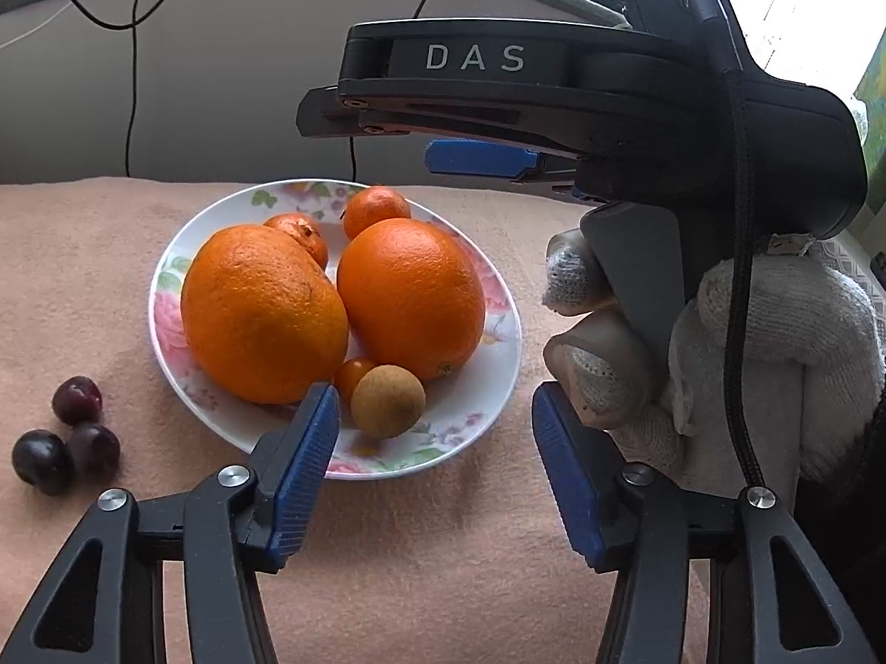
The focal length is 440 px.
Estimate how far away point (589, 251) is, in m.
0.111
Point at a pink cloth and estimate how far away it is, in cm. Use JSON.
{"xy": [438, 598], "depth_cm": 13.6}
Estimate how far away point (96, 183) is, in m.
0.230
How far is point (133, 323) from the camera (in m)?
0.178
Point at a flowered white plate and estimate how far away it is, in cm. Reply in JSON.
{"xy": [465, 403], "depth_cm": 18.5}
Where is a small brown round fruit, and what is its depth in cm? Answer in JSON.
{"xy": [387, 403], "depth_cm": 15.3}
